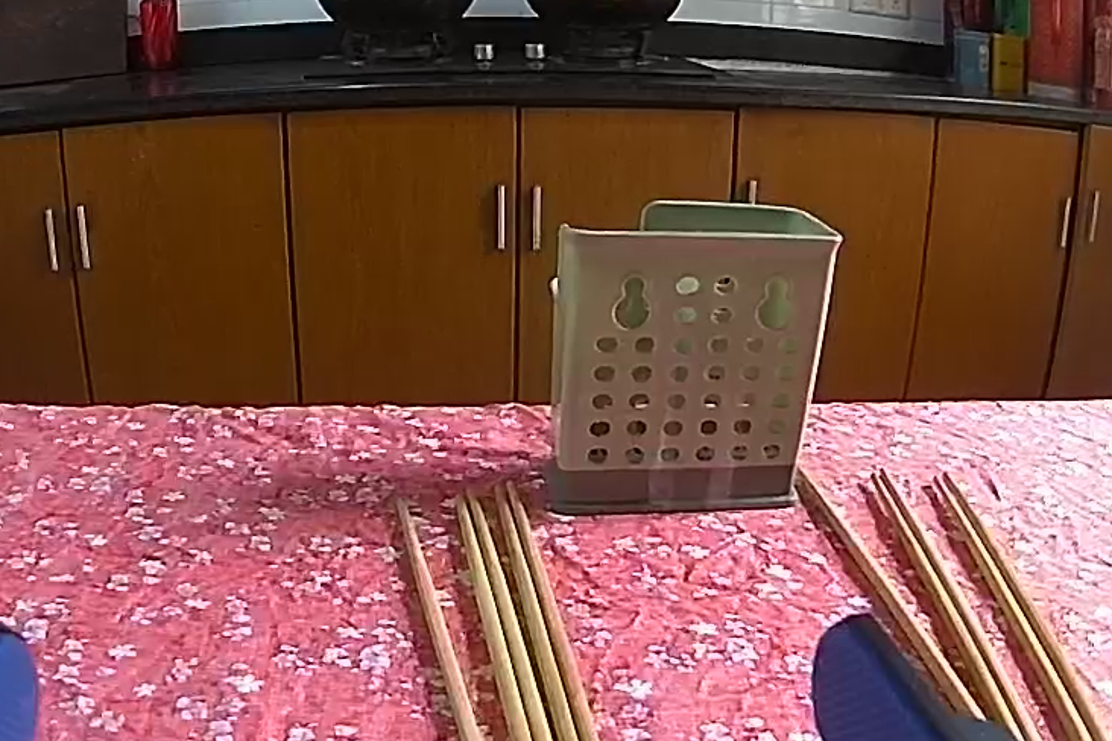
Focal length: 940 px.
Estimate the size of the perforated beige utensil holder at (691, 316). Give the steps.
True size ≈ 15.1 cm
Edge pixels: (689, 507), (700, 202)
Size in pixels = √((700 − 689)² + (507 − 202)²) = 305 px
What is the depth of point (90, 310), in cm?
150.3
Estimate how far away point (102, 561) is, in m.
0.402
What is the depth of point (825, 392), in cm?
163.9
